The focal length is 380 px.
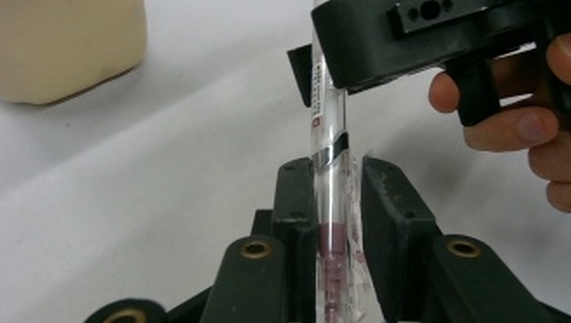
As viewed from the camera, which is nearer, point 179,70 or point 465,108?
point 465,108

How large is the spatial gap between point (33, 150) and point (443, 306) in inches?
7.82

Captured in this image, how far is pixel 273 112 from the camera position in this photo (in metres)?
0.233

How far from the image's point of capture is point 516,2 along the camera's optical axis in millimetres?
100

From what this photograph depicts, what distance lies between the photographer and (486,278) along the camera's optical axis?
0.195 ft

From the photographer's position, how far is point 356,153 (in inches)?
8.87

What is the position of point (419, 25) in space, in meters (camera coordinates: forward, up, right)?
(0.098, 0.036, 0.035)

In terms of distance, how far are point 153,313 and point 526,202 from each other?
0.787 feet

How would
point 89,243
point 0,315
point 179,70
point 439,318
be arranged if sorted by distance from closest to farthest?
point 439,318 → point 0,315 → point 89,243 → point 179,70

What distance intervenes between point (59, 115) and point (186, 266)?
0.357 feet

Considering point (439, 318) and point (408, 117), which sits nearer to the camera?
point (439, 318)

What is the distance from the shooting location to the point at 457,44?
0.103 m

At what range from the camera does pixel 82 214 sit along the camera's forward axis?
175mm

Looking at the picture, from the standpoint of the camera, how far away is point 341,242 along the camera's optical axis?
0.087m

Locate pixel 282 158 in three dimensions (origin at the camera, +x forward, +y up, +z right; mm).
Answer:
(213, 1, -2)

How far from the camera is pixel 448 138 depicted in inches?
9.76

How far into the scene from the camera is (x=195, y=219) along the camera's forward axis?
18.3 centimetres

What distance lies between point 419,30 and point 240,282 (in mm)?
79

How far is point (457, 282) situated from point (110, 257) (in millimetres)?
150

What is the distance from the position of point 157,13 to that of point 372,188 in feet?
0.786

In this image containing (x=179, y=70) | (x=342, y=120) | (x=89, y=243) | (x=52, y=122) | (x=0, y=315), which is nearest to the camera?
(x=342, y=120)

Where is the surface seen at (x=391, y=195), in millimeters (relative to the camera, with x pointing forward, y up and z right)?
(81, -7, 23)

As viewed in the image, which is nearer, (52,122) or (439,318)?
(439,318)
